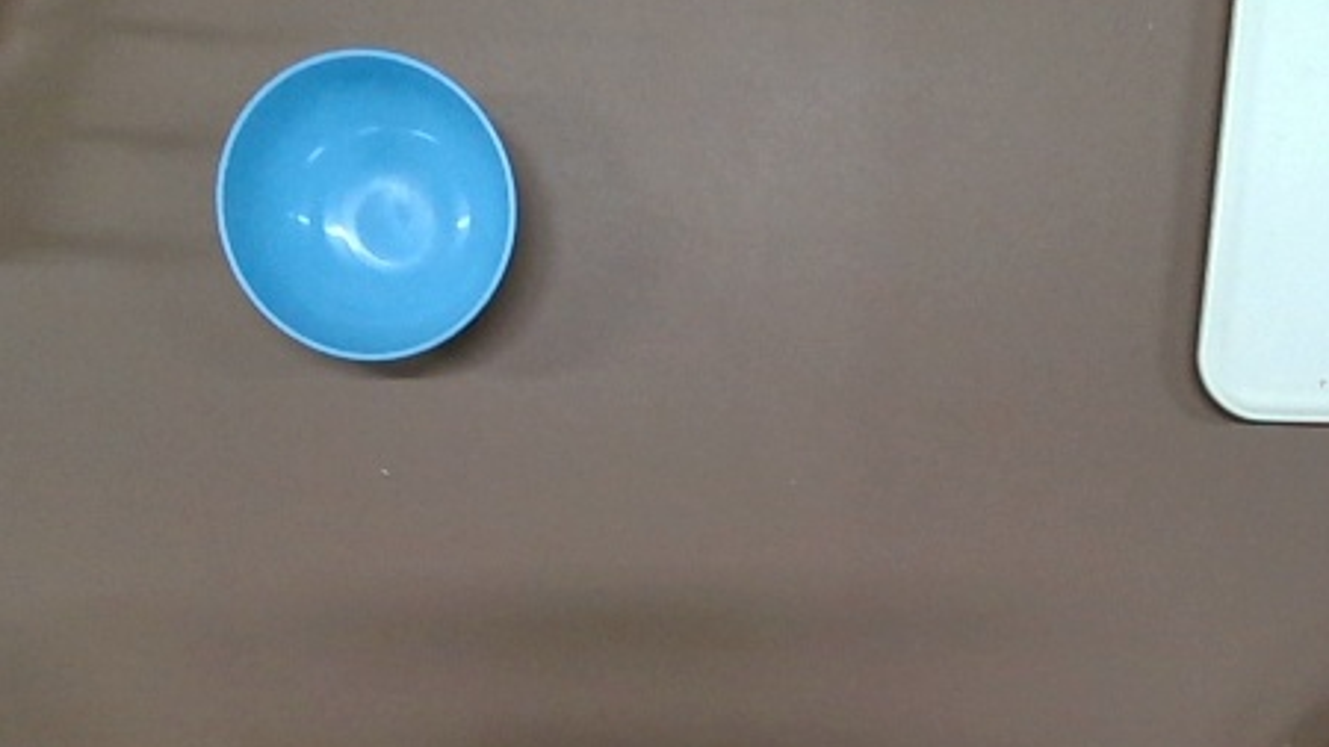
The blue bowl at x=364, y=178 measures 13.3 cm across.
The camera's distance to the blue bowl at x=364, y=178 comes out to 54.3 cm.
